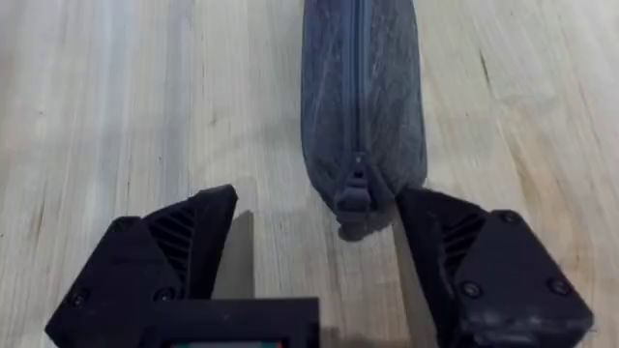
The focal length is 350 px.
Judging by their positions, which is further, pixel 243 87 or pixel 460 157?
pixel 243 87

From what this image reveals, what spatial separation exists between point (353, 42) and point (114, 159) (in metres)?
0.196

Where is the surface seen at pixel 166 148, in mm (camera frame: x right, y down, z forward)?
(-109, -15, 262)

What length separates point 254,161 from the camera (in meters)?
0.256

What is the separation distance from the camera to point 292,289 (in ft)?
0.742

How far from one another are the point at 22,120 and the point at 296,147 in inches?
8.52

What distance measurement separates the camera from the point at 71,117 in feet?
0.900

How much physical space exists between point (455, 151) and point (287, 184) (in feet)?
0.396

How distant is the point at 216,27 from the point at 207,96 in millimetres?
65

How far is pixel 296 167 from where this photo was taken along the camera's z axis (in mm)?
253

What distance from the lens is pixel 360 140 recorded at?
0.566ft

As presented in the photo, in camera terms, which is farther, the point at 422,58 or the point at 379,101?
the point at 422,58

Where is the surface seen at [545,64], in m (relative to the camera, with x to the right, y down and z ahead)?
(0.177, -0.080, 0.270)

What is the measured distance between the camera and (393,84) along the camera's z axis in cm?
18.6

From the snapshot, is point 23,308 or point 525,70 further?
point 525,70

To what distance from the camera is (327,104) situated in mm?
199

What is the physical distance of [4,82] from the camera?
28.8 cm

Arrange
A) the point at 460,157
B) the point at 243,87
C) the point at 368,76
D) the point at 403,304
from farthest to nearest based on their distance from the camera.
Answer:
the point at 243,87 → the point at 460,157 → the point at 403,304 → the point at 368,76

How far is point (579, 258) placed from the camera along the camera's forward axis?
224 millimetres

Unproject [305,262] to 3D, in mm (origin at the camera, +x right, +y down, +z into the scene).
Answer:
(-6, 61, 231)

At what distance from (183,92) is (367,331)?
21.8 centimetres

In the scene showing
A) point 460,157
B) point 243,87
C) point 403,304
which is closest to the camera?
point 403,304

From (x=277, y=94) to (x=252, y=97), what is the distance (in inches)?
0.74
